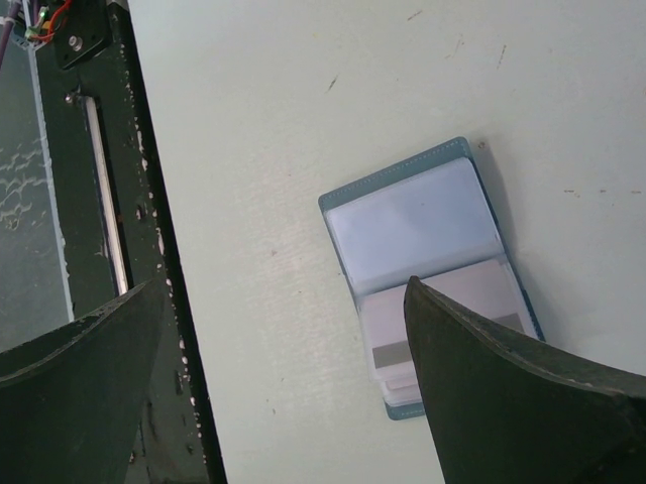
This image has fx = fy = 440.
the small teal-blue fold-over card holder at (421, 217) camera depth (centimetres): 27.5
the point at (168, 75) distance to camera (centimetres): 38.4
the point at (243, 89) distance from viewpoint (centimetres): 35.3
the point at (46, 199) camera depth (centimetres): 42.3
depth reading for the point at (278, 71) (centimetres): 34.2
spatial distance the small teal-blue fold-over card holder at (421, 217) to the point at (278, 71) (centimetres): 16.8
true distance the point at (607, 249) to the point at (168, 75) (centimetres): 36.1
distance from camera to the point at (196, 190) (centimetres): 36.3
